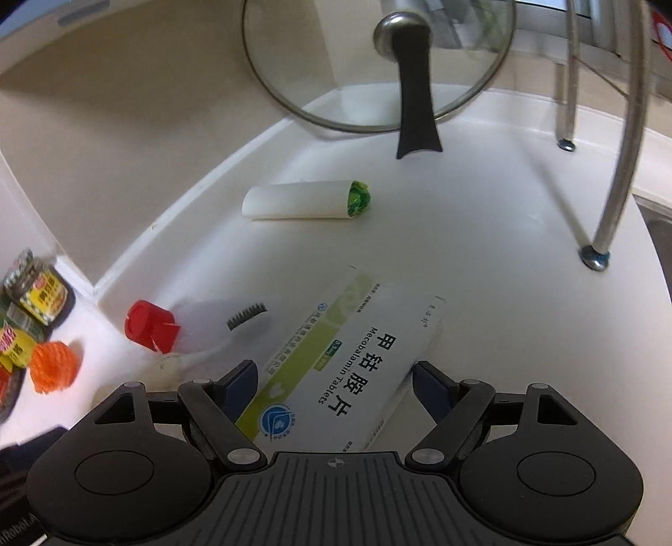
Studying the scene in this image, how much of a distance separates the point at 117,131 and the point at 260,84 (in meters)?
0.191

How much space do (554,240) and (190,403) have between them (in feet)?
0.900

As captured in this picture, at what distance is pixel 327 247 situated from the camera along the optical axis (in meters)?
0.261

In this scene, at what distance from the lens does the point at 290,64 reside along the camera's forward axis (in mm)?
341

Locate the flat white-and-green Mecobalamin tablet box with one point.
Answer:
(336, 370)

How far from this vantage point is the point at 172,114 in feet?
0.753

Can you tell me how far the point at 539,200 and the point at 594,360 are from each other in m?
0.172

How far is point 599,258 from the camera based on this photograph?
0.179m

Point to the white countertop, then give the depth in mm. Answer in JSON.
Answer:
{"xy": [483, 261], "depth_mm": 217}

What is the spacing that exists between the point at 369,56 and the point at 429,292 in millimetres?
407

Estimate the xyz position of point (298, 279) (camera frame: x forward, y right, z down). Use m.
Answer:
(0.244, -0.027, -0.009)

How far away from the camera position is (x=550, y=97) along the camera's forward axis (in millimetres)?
299

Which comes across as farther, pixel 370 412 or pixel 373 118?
pixel 373 118

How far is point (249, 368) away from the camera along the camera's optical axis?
12.2cm

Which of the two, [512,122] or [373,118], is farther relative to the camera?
[373,118]

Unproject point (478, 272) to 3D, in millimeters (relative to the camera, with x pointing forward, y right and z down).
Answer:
(211, 105, -13)

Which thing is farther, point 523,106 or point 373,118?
point 373,118

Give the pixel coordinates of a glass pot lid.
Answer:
[378,63]

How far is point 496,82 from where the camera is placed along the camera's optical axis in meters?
0.330

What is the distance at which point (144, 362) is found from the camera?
8.62 inches
